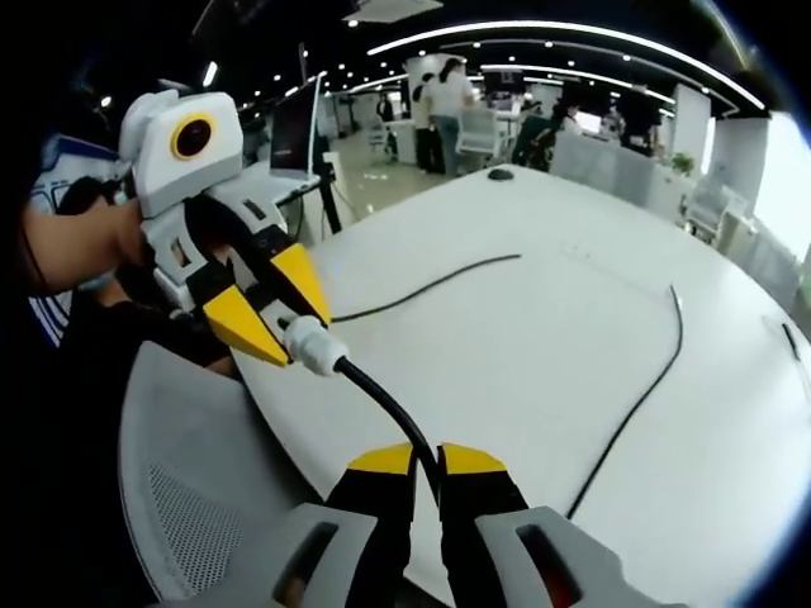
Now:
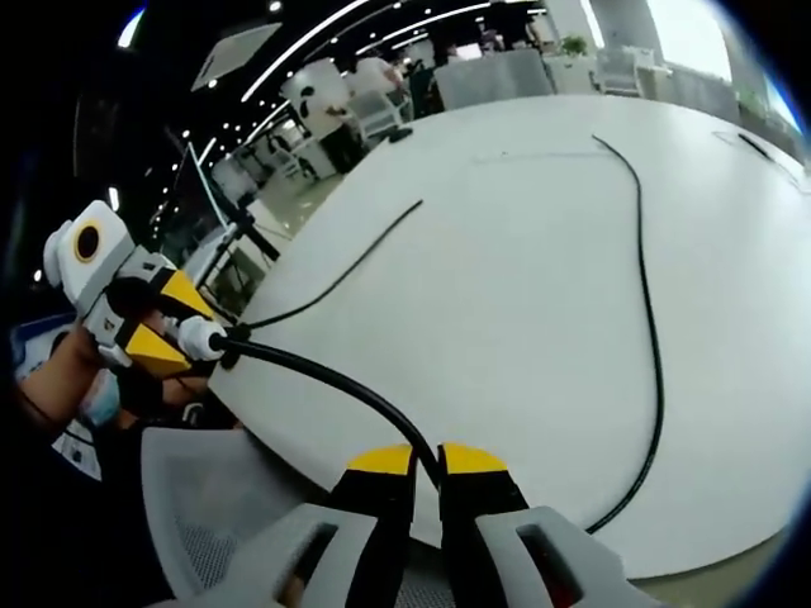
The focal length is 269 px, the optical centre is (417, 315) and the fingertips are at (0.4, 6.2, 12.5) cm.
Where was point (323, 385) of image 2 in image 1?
[361, 392]
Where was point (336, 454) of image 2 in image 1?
[337, 453]
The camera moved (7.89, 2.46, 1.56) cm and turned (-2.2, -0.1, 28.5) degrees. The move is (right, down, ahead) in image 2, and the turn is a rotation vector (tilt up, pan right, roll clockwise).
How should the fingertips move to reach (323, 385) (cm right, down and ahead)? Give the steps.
In image 1: (361, 392)
Lens distortion: too large to triangulate
Depth ≈ 29.5 cm
Right of the camera ≈ -11.0 cm
Down from the camera ≈ 8.3 cm
Offset = (right, down, depth) - fingertips = (-11.0, 8.3, 29.5) - (0.4, 6.2, 12.5) = (-11.4, 2.1, 17.0) cm
Is that point where the fingertips would close? no
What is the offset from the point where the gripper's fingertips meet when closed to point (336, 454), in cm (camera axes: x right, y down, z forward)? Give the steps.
In image 1: (337, 453)
Lens distortion: too large to triangulate
Depth ≈ 23.6 cm
Right of the camera ≈ -8.2 cm
Down from the camera ≈ 14.0 cm
Offset = (right, down, depth) - fingertips = (-8.2, 14.0, 23.6) - (0.4, 6.2, 12.5) = (-8.6, 7.8, 11.1) cm
Is that point where the fingertips would close? no
